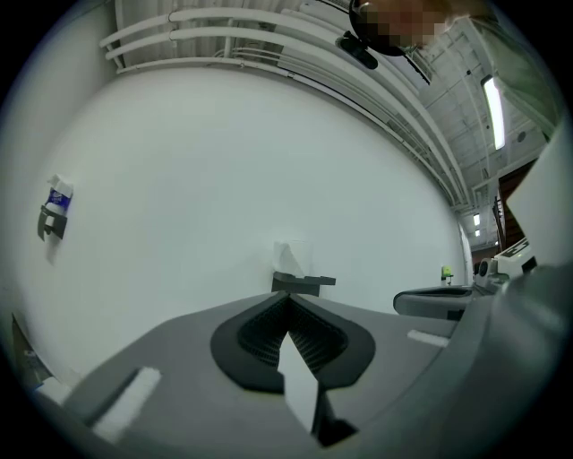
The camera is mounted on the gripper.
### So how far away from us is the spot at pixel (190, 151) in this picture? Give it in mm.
That's 424 millimetres.

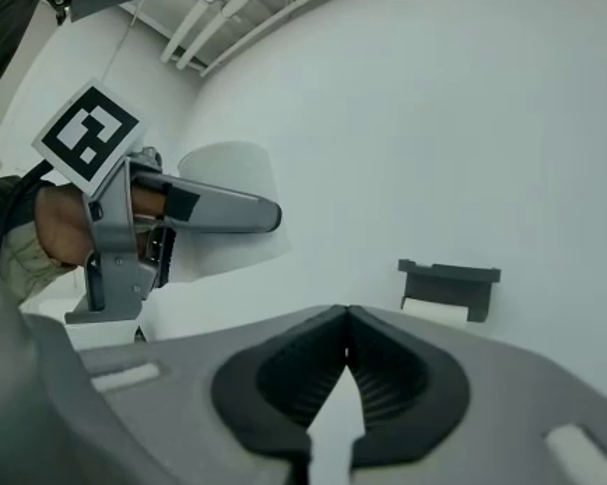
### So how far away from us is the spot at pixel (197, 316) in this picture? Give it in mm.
That's 987 millimetres.

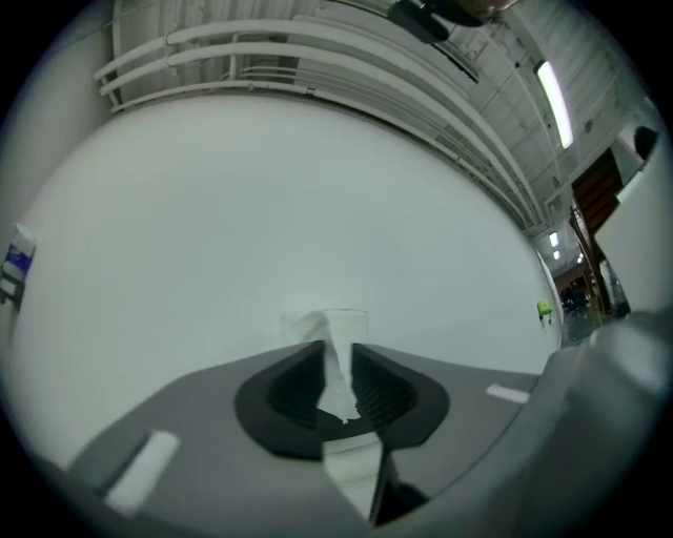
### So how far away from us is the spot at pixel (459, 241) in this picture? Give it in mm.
That's 503 millimetres.

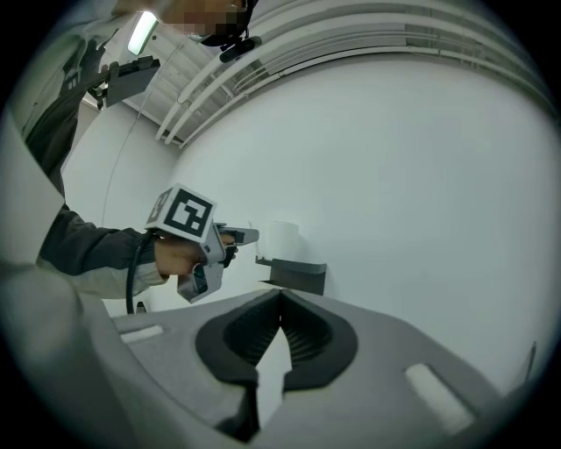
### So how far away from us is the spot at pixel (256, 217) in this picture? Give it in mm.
That's 515 millimetres.

